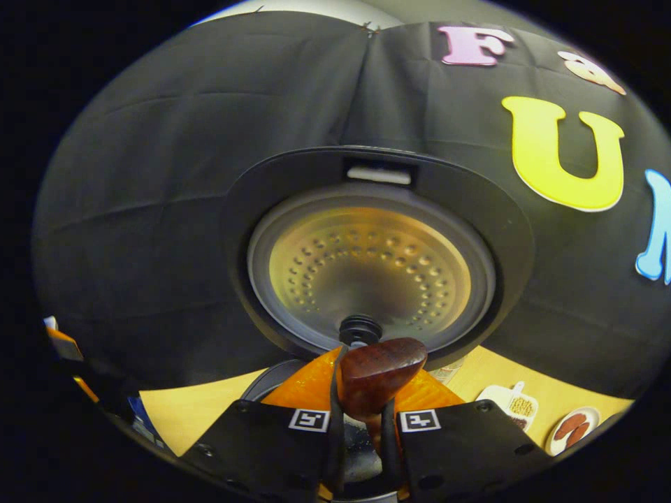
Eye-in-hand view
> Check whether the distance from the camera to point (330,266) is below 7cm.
No.
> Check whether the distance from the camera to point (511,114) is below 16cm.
No.
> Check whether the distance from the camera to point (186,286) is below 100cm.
Yes.
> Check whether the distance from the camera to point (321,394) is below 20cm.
Yes.
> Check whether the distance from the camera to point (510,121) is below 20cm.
No.
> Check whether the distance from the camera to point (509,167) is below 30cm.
No.
